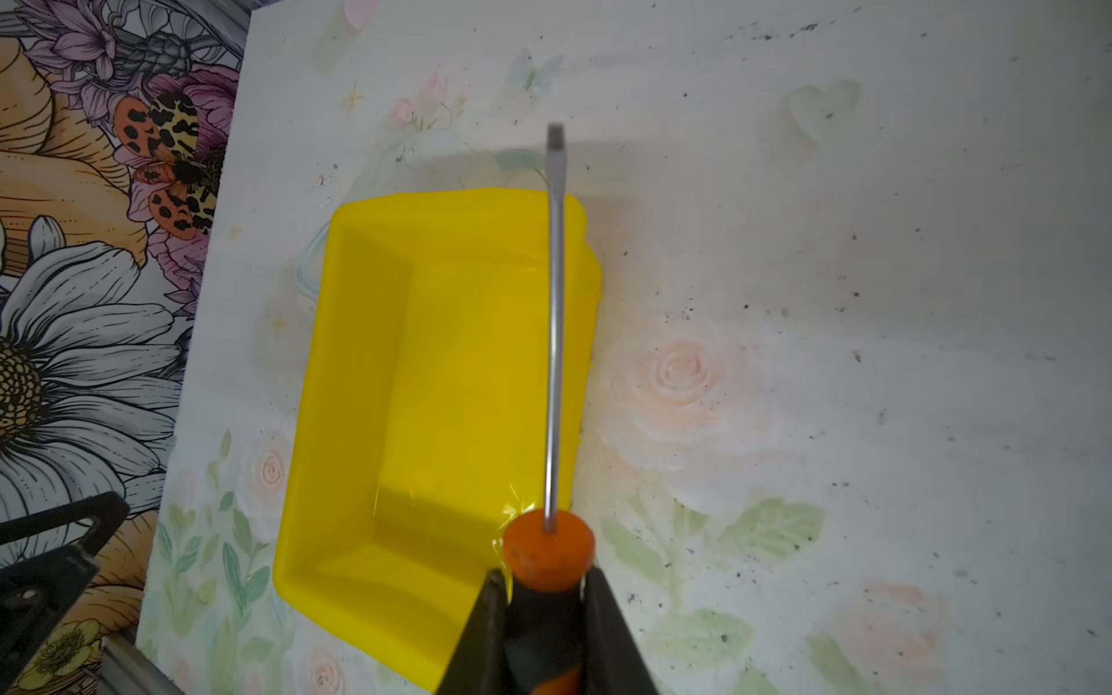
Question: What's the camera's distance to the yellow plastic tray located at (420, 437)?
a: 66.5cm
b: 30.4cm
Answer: b

